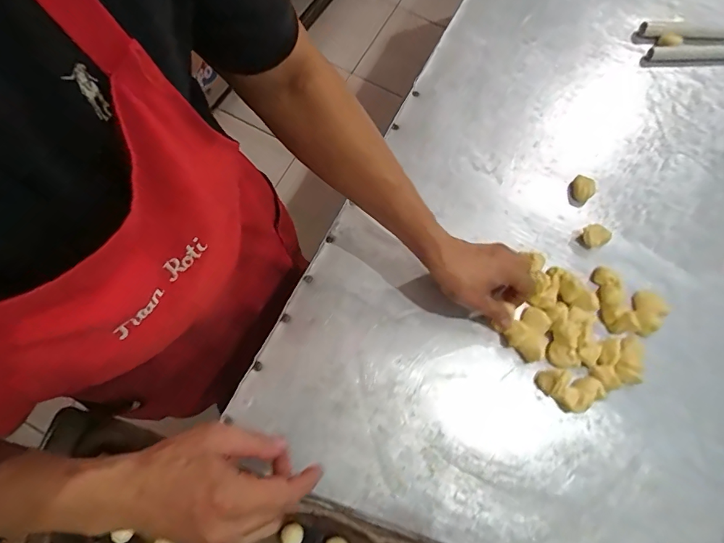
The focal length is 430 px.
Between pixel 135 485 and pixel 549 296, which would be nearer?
pixel 135 485

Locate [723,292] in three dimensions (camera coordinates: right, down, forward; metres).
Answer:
(0.507, 0.030, 0.606)

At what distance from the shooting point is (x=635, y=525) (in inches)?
19.89

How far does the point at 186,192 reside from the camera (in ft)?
0.948

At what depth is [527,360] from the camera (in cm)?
55.2

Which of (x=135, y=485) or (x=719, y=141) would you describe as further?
(x=719, y=141)

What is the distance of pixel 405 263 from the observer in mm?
586

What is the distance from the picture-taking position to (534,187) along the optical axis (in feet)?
2.107

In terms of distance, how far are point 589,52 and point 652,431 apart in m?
0.595

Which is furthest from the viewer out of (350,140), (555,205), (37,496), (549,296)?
(555,205)

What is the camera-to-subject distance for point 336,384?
537 mm

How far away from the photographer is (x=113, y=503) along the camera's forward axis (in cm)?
31.4

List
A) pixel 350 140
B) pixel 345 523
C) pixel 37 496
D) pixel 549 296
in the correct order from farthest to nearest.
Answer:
pixel 549 296
pixel 345 523
pixel 350 140
pixel 37 496

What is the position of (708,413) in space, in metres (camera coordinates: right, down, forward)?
(0.444, 0.183, 0.555)

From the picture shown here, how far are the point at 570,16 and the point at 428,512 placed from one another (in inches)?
31.48

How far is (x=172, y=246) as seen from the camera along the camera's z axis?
1.017 feet

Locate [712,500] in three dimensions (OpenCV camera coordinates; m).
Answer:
(0.420, 0.274, 0.519)

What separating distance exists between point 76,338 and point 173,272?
7.9 cm

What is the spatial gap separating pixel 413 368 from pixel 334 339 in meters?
0.107

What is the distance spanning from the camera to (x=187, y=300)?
0.381m

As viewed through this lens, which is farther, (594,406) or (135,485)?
(594,406)

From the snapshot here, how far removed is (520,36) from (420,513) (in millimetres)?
732

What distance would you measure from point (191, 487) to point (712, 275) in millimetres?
707
